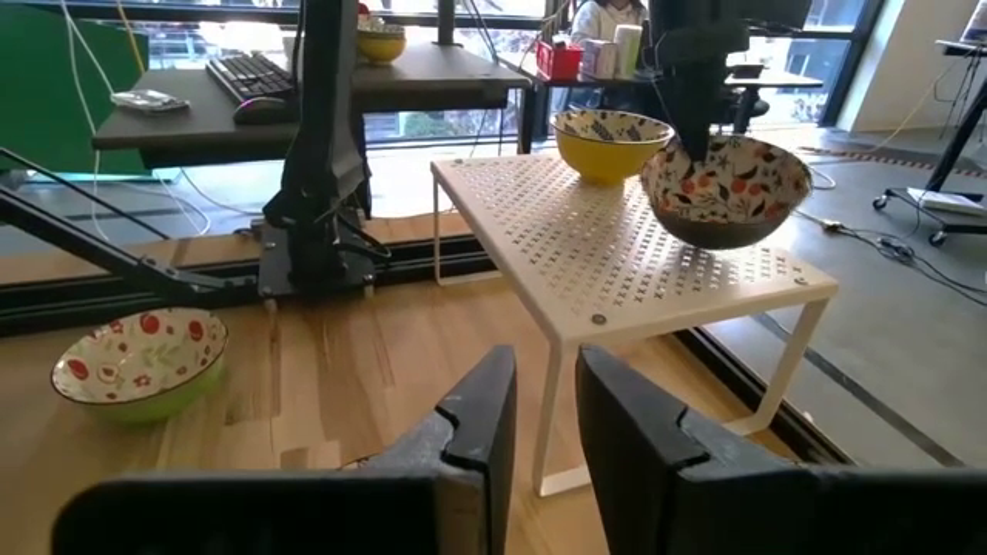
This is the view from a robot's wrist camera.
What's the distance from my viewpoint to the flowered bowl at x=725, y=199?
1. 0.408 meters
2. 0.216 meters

1

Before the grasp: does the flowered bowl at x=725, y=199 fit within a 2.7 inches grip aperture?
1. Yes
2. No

2

